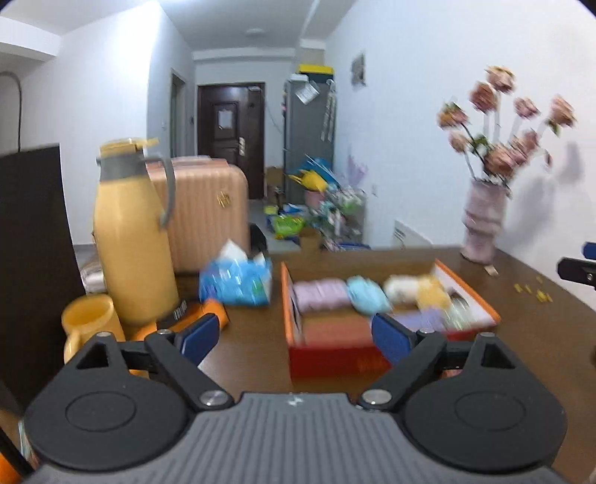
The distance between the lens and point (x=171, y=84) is 2.77 metres.
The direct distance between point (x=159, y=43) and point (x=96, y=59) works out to 0.72 metres.
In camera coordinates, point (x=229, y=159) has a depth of 4.50 metres.
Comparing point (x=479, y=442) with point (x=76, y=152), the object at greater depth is point (x=76, y=152).
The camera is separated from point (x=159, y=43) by 2.10 metres.
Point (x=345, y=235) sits 2.32 metres from the camera.
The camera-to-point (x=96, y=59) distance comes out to 1.80 metres.
